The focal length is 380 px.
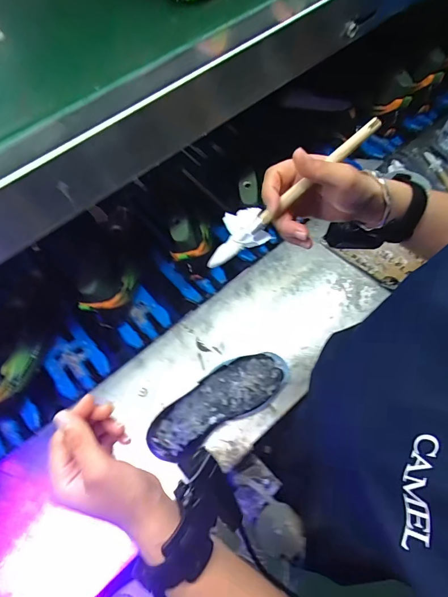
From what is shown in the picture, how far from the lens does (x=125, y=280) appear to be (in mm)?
687

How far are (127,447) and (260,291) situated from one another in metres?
0.352

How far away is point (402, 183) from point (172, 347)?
441 millimetres

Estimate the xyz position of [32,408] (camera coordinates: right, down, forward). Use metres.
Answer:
(-0.329, 0.189, 0.647)

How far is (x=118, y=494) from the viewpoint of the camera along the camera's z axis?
264mm

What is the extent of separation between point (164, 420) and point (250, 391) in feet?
0.473

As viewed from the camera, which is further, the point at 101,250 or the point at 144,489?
the point at 101,250

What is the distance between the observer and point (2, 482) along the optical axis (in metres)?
0.567

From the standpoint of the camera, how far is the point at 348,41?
0.540 metres

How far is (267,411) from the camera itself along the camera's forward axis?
0.607 m

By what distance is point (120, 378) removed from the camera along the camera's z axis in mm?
642

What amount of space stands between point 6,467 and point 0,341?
0.641ft

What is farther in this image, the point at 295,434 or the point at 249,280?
the point at 249,280

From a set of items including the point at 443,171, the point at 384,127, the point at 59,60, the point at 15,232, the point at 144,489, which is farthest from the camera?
the point at 384,127

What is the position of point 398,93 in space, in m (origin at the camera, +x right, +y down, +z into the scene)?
(0.425, -0.499, 0.915)

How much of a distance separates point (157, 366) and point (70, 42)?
580 mm

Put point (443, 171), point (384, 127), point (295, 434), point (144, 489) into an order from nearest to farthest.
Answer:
1. point (144, 489)
2. point (295, 434)
3. point (443, 171)
4. point (384, 127)

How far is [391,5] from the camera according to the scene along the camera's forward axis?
54.8cm

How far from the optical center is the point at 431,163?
83.8 centimetres

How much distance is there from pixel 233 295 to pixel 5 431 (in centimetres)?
45.2

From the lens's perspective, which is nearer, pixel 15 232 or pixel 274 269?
pixel 15 232

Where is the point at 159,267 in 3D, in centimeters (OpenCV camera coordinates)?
(-13.6, -6.6, 78.9)

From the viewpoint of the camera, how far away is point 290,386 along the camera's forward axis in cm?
62.7
